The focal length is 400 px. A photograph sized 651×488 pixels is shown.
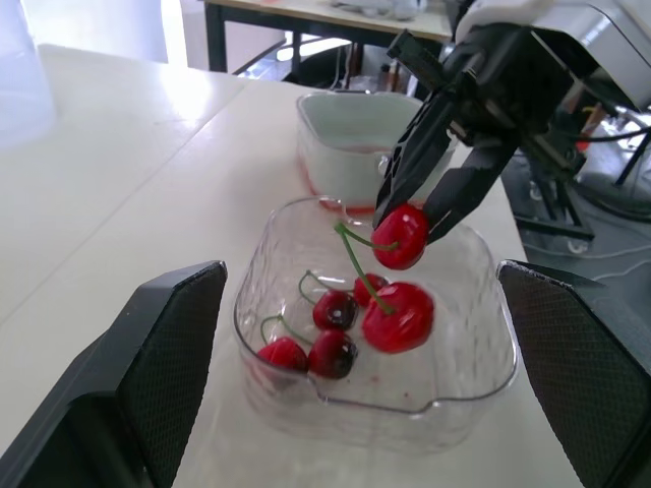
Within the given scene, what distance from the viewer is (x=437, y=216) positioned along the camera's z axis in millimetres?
207

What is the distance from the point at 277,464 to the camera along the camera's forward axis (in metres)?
0.217

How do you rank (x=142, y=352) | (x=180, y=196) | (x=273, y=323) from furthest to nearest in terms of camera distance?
(x=180, y=196), (x=273, y=323), (x=142, y=352)

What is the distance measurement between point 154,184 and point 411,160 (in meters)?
0.317

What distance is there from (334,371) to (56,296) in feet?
0.694

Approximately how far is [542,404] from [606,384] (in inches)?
0.80

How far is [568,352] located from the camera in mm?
73

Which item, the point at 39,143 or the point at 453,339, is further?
the point at 39,143

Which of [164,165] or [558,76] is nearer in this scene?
[558,76]

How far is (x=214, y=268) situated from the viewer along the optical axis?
0.301ft

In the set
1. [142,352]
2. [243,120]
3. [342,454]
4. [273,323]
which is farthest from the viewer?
[243,120]

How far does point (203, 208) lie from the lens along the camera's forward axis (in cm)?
38.9

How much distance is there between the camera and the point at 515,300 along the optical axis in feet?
0.302

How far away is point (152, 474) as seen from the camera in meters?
0.063

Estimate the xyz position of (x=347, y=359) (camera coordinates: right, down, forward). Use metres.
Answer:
(0.013, 0.071, 0.248)

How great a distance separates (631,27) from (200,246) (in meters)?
0.307

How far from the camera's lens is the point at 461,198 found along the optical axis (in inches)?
7.84

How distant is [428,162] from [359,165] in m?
0.174

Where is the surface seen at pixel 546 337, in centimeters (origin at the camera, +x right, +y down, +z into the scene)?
(4.4, 1.9, 8.0)

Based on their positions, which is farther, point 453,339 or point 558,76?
point 453,339

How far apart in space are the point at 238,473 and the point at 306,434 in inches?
1.64

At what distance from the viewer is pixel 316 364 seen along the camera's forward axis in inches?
9.76

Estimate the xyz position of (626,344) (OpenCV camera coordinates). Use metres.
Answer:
(0.046, 0.015, 0.060)
